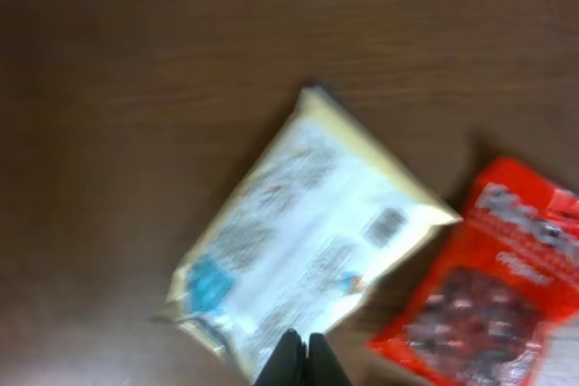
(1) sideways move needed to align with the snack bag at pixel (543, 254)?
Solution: 5.9 in right
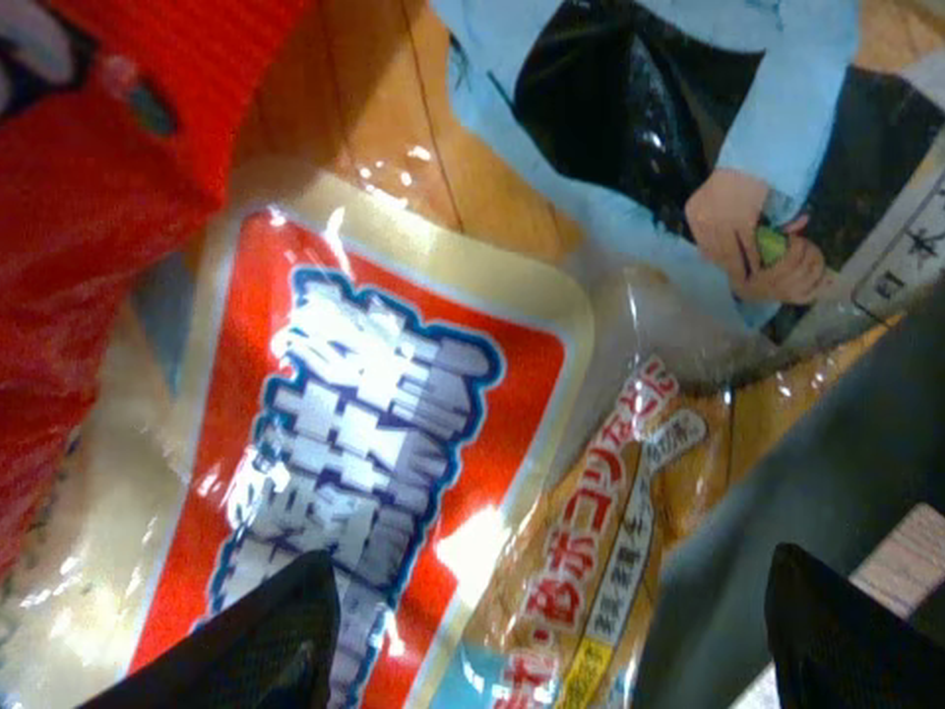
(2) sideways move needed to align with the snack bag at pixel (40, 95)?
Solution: 1.9 in left
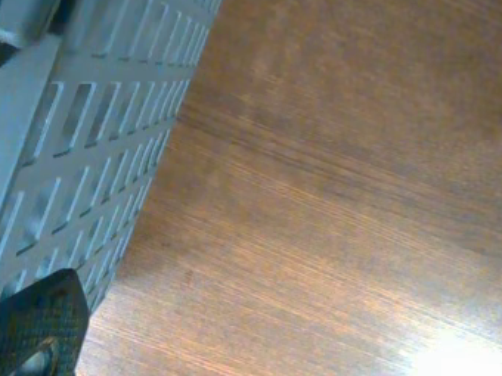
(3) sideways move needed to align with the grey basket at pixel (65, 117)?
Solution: 3.2 in left
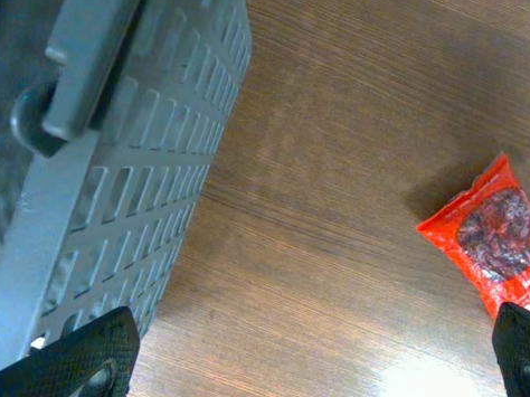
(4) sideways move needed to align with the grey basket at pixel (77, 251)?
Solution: 3.8 in left
